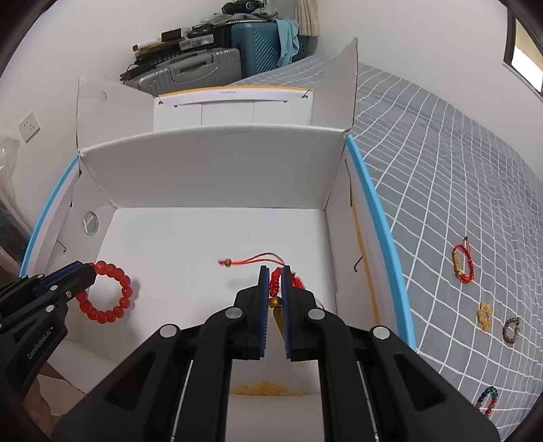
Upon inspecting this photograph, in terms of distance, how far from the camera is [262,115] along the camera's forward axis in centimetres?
37.7

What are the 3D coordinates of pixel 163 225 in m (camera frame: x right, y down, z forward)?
(-0.153, 0.006, 0.252)

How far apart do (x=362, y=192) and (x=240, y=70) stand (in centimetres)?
84.1

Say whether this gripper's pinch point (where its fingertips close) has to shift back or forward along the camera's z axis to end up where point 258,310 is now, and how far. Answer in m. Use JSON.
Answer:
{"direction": "back", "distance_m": 0.049}

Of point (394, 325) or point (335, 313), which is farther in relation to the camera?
point (335, 313)

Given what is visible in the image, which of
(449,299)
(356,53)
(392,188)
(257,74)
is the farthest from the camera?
(257,74)

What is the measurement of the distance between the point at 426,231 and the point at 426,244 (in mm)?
28

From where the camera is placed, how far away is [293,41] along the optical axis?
72.9 centimetres

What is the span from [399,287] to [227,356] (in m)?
0.095

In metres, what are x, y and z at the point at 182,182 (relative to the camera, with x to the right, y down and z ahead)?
(-0.115, -0.047, 0.232)

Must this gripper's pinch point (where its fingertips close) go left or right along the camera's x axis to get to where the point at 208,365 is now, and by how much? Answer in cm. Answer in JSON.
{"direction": "left", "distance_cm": 2.1}

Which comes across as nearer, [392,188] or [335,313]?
[335,313]

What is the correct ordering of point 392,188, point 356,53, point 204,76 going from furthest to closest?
point 204,76 > point 392,188 > point 356,53

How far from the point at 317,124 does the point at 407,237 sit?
0.238m

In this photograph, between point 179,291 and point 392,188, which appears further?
point 392,188

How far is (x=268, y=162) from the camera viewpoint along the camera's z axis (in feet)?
0.700

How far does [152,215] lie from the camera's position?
10.27 inches

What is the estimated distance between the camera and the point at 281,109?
0.375m

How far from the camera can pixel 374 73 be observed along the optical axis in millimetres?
702

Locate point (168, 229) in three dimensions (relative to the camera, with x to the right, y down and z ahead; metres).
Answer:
(-0.143, 0.011, 0.249)

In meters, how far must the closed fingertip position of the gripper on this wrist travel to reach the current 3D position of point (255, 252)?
0.110

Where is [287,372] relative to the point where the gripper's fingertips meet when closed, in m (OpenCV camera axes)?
(0.009, 0.108, 0.034)

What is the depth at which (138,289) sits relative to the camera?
200mm

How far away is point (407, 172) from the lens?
0.358 metres

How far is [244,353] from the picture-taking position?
6.2 centimetres

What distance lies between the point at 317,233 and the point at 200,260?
14.4 cm

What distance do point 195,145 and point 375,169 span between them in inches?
12.20
